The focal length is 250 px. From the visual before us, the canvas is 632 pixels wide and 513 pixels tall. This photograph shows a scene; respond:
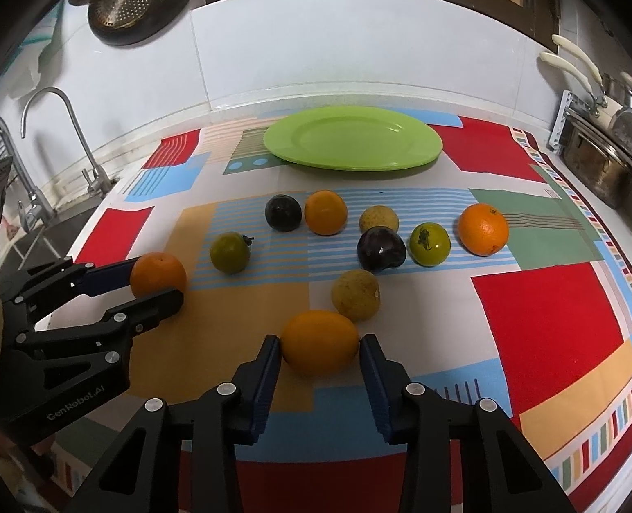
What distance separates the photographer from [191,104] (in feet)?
1.116

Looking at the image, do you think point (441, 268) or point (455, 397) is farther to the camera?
point (441, 268)

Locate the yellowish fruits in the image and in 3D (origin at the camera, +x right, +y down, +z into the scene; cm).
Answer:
(355, 294), at (2.0, 1.9, 12.6)

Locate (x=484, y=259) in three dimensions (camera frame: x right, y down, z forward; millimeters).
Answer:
(128, 0, 161)

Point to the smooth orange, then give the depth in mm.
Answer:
[319,342], 102 mm

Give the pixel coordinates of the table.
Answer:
(542, 320)

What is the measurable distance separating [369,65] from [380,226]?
1.088 feet

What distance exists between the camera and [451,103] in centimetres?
33.6

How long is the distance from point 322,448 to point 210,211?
0.690ft

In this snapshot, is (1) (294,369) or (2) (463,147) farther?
(2) (463,147)

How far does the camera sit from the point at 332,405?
0.356 ft

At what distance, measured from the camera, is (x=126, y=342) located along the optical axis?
87 millimetres

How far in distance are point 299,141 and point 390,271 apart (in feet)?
0.694

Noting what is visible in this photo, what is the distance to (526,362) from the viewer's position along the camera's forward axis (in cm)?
10.5

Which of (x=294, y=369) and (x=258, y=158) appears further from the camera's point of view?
(x=258, y=158)

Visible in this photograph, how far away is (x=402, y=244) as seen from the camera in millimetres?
148

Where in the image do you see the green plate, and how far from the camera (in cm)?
[353,140], 28.9 cm

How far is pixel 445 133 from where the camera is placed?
320mm

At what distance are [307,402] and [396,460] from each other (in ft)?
0.180

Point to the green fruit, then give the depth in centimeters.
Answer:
[231, 253], 15.5 centimeters

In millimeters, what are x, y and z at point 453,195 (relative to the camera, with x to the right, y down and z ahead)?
(133, -62, 214)

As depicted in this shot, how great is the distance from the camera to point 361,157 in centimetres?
25.7
